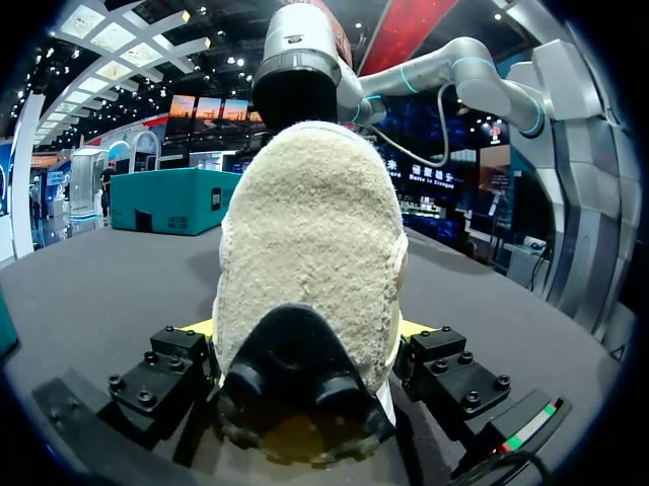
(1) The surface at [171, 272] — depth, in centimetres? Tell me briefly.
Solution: From the lens, the surface at [171, 272] is about 21.9 centimetres away.
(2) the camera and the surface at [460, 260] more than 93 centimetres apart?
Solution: no
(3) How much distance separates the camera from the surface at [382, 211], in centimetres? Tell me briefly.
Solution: The camera is separated from the surface at [382, 211] by 6.8 centimetres.
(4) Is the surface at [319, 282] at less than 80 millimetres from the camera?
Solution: yes
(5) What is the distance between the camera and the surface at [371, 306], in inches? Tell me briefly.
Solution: From the viewpoint of this photo, the surface at [371, 306] is 2.4 inches away.
